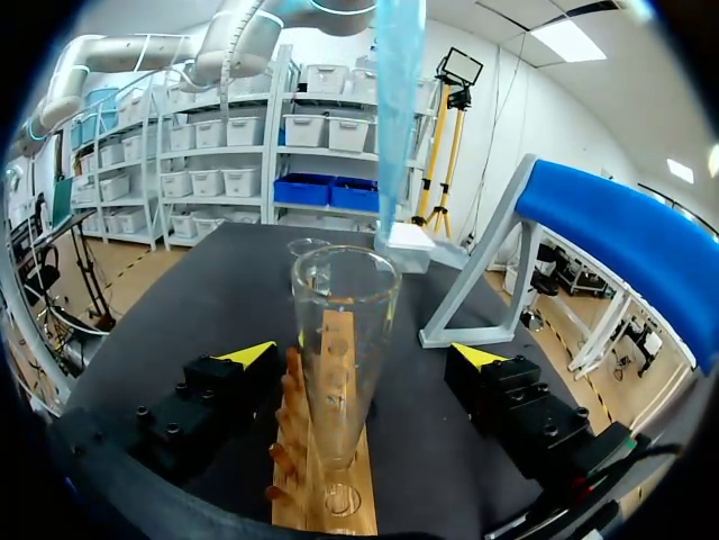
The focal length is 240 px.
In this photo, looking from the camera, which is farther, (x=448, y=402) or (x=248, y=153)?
(x=248, y=153)

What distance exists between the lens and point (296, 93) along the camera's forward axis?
130.3 centimetres

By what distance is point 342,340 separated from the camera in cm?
6.6

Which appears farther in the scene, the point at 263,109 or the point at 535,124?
the point at 535,124

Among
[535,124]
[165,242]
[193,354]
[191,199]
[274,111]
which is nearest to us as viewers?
[193,354]

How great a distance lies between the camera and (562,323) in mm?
1624

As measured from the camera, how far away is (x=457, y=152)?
2060mm

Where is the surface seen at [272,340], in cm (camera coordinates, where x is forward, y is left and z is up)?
(27.6, 11.8, -9.9)

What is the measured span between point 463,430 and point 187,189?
237.5 cm

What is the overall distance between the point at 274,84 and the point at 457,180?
6.243 ft

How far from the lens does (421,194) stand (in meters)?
1.645

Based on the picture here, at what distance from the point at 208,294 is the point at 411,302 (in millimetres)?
344

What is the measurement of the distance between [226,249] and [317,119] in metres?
1.295

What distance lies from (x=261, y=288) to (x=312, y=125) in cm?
142.8

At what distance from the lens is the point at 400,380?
9.82 inches

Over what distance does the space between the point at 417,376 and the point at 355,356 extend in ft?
0.745

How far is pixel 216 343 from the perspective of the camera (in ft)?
0.812

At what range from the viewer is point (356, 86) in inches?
53.27

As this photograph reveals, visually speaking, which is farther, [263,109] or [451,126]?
[451,126]

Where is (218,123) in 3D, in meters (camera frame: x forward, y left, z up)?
(1.371, 1.156, 1.104)

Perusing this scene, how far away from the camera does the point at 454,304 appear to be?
0.273 metres

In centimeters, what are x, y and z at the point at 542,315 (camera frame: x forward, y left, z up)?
(172.0, -165.6, -49.1)

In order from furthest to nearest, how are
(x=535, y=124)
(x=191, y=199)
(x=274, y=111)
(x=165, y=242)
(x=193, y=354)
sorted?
1. (x=535, y=124)
2. (x=165, y=242)
3. (x=191, y=199)
4. (x=274, y=111)
5. (x=193, y=354)
